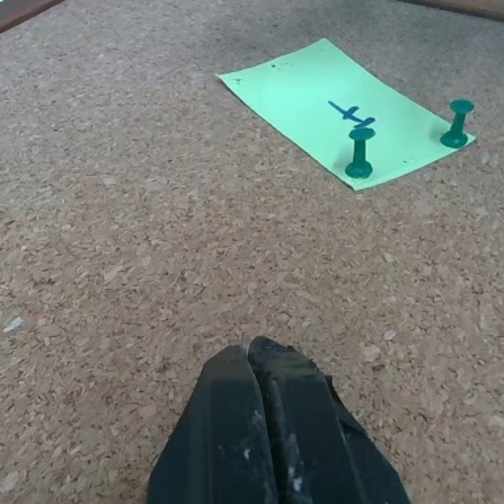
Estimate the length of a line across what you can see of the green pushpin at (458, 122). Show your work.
True size ≈ 1.5 cm
Endpoints: (451, 148), (465, 100)
Apparent size = sqrt((465 - 451)^2 + (148 - 100)^2) = 50 px
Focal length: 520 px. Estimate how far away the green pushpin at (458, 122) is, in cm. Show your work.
Distance from the camera = focal length * true size / apparent size = 520 * 1.5 / 50 = 15.6 cm
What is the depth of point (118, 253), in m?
0.127
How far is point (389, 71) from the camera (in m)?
0.189
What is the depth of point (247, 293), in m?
0.119
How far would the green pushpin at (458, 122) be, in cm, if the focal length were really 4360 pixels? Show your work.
Distance from the camera = focal length * true size / apparent size = 4360 * 1.5 / 50 = 130.8 cm
